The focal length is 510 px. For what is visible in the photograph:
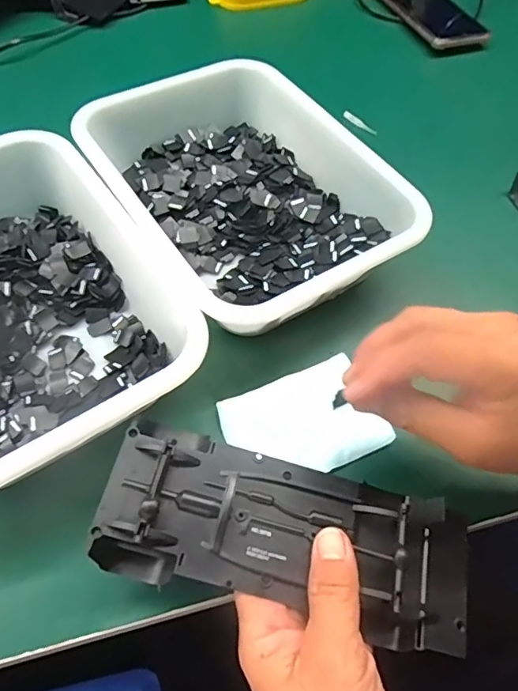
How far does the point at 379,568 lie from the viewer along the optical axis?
0.259 m

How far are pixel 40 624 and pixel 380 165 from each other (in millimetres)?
365

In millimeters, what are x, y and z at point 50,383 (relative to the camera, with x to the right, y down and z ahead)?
(-138, 25, 334)

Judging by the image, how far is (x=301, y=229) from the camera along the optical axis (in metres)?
0.409

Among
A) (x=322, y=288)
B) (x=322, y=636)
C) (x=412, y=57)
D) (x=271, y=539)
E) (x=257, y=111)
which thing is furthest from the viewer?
(x=412, y=57)

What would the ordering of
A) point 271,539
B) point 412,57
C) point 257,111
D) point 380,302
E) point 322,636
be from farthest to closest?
point 412,57 > point 257,111 > point 380,302 > point 271,539 > point 322,636

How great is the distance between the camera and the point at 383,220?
385 mm

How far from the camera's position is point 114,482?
25.8 cm

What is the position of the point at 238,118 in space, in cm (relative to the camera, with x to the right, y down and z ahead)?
(-1.9, -20.9, 46.7)

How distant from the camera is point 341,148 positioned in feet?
1.302

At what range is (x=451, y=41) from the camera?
23.00 inches

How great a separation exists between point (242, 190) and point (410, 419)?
0.253 metres

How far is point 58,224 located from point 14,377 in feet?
0.435

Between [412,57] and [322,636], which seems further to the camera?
[412,57]

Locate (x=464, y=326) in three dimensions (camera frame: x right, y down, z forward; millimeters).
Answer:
(95, -9, 235)

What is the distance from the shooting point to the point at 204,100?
1.469ft

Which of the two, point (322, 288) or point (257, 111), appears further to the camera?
point (257, 111)

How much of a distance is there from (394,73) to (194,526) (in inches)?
24.33

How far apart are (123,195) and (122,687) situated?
1.530 feet

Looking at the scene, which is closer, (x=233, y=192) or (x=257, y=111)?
(x=233, y=192)

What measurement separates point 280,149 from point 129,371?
249 mm

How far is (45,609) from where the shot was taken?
0.899ft

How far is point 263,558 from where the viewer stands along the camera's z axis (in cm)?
25.2
